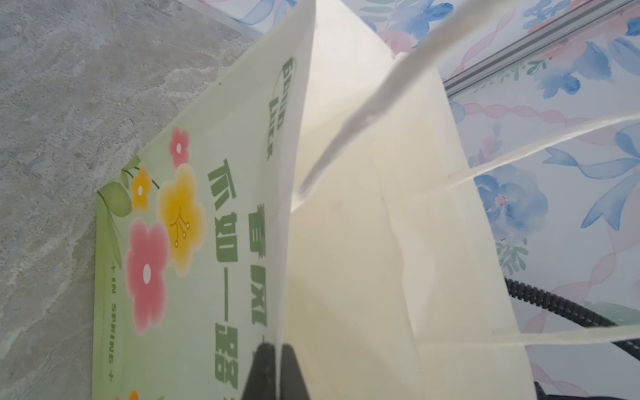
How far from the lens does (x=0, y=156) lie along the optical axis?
0.758ft

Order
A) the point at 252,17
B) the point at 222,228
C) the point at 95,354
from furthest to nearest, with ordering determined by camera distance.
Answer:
the point at 252,17 → the point at 95,354 → the point at 222,228

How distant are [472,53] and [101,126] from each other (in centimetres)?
75.8

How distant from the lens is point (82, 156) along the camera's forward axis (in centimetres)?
27.7

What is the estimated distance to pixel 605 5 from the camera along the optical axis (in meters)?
0.653

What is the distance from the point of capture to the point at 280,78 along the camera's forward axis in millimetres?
110

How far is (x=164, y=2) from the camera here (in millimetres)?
391

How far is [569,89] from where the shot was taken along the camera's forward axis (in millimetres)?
705

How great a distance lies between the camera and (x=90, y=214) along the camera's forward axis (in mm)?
272

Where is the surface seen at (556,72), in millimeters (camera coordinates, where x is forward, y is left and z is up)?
(719, -481, 250)

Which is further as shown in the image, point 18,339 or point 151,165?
point 18,339

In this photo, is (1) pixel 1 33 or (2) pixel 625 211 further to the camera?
(2) pixel 625 211

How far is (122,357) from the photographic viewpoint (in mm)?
197

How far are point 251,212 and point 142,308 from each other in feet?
0.386

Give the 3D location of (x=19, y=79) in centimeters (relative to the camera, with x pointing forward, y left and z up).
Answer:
(25.1, 27.0, 10.1)

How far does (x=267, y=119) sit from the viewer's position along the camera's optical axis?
0.360 feet

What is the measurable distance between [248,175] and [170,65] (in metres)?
0.342

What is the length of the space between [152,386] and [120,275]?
8.6 centimetres

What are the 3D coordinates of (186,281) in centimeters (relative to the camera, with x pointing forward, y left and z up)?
(14.0, 6.0, -3.4)

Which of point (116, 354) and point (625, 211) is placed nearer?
point (116, 354)

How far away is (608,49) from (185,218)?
84.5 centimetres

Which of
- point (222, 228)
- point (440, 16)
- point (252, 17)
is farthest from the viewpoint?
point (440, 16)

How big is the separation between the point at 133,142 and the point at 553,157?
2.544ft
